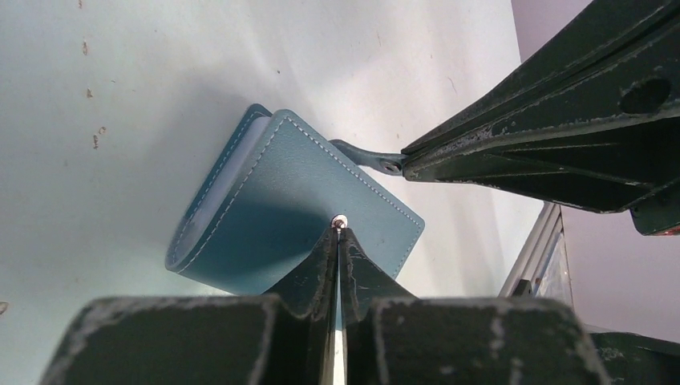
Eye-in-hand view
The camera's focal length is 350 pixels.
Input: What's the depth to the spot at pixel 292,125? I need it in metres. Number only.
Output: 0.127
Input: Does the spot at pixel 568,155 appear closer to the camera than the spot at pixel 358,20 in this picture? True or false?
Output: True.
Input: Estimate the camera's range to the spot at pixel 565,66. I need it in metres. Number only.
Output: 0.093
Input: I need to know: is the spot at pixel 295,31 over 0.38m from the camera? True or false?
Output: False.
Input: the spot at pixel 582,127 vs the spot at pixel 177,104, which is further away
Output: spot at pixel 177,104
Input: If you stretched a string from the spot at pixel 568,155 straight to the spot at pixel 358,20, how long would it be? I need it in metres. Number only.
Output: 0.156
